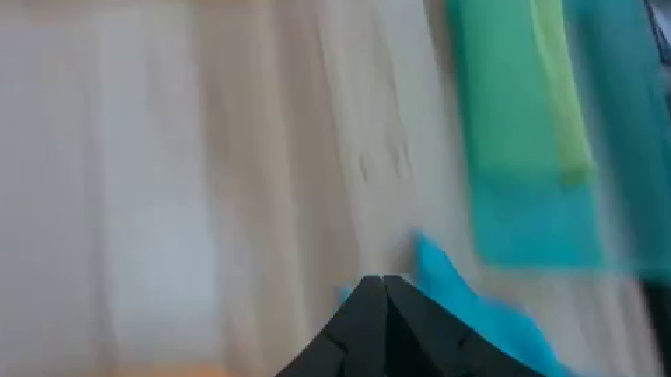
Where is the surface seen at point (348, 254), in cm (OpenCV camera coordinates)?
(0.7, 3.5, 24.2)

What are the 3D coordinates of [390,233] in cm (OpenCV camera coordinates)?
(3.2, 2.6, 26.3)

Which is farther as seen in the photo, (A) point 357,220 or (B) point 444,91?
(B) point 444,91

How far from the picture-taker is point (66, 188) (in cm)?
17.6

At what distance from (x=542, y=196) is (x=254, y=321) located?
22.6 centimetres

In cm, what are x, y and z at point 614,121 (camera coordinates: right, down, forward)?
(26.3, -6.3, 42.9)

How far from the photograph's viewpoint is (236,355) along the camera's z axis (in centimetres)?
19.4

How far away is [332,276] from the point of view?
0.765 ft

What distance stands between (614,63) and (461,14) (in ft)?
0.620

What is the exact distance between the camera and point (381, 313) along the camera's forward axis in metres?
0.081

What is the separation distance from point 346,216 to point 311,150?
0.133ft

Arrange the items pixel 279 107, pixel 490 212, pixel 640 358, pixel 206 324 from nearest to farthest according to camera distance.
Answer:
1. pixel 206 324
2. pixel 279 107
3. pixel 490 212
4. pixel 640 358

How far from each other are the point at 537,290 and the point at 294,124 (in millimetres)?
217

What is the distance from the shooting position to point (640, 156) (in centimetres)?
41.0

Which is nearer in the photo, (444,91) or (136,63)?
(136,63)

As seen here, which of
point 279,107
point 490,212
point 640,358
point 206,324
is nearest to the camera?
point 206,324

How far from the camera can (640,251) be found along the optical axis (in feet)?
1.321

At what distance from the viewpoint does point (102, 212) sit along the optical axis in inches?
7.13

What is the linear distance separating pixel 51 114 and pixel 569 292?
0.359m

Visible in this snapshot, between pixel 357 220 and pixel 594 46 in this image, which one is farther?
pixel 594 46

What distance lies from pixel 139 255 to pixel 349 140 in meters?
0.131

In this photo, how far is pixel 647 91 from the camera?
0.406 metres

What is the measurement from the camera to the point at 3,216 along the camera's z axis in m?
0.162
